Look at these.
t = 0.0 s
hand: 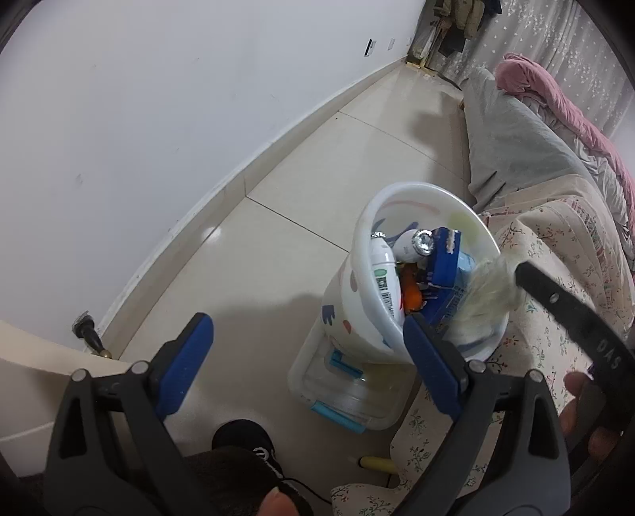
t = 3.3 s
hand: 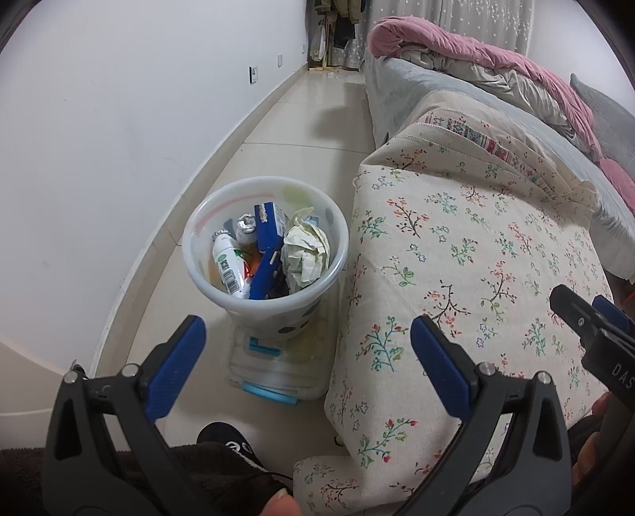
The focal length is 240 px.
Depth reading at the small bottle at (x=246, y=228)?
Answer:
As far as I can tell, the small bottle at (x=246, y=228) is 11.3 in from the camera.
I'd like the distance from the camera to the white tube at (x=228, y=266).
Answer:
The white tube at (x=228, y=266) has a depth from the camera of 11.1 in.
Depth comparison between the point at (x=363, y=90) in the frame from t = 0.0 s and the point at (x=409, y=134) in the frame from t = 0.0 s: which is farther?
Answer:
Of the point at (x=363, y=90) in the frame from t = 0.0 s and the point at (x=409, y=134) in the frame from t = 0.0 s, the one farther from the camera is the point at (x=363, y=90) in the frame from t = 0.0 s.
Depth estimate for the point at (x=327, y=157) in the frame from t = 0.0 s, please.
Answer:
As far as I can tell, the point at (x=327, y=157) in the frame from t = 0.0 s is 27.5 in from the camera.
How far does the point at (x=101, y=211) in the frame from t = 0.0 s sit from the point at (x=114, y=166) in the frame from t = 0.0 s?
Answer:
The point at (x=114, y=166) in the frame from t = 0.0 s and the point at (x=101, y=211) in the frame from t = 0.0 s are 2.4 in apart.
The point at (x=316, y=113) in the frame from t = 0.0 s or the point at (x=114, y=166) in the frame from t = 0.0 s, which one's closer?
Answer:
The point at (x=114, y=166) in the frame from t = 0.0 s and the point at (x=316, y=113) in the frame from t = 0.0 s differ in depth, and the closer of them is the point at (x=114, y=166) in the frame from t = 0.0 s.
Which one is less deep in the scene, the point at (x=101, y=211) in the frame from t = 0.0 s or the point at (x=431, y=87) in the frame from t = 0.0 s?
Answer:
Comparing the point at (x=101, y=211) in the frame from t = 0.0 s with the point at (x=431, y=87) in the frame from t = 0.0 s, the nearer to the camera is the point at (x=101, y=211) in the frame from t = 0.0 s.
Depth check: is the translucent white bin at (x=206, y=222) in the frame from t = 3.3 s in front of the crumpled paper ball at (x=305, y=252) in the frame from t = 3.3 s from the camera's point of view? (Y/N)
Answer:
N.
